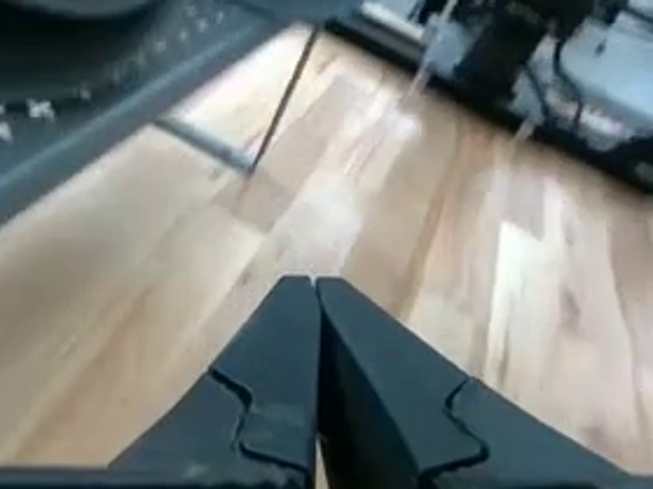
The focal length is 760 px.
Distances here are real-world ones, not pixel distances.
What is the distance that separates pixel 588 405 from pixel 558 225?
0.678 ft

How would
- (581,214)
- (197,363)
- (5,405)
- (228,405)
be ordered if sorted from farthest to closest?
(581,214) → (197,363) → (5,405) → (228,405)

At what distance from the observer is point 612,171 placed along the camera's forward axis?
2.463 feet

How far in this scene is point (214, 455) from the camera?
6.0cm

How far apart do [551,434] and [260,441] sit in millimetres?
25

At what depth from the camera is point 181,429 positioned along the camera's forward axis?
0.06 metres

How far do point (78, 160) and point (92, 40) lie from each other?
0.03 meters

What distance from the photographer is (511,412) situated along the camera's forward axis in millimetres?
70

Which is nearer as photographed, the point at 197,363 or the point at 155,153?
the point at 197,363

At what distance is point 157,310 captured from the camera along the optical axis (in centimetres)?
33.6

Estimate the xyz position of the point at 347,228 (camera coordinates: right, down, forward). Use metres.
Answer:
(0.011, -0.010, 0.464)

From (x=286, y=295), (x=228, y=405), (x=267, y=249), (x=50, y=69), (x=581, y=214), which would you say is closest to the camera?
(x=228, y=405)

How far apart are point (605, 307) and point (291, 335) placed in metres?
0.48

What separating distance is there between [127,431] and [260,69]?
38.5cm

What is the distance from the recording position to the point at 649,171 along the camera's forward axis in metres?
0.76

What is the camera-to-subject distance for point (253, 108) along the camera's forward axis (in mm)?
538

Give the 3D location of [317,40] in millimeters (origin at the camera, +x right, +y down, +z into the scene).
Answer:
(-10, -193, 712)

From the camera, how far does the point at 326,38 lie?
0.73 m

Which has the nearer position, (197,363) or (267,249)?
(197,363)

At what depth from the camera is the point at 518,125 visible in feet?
2.42

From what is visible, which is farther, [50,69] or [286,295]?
[50,69]

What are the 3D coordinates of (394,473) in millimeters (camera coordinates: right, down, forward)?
(6, 20, 68)

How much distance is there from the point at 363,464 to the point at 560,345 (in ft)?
1.35
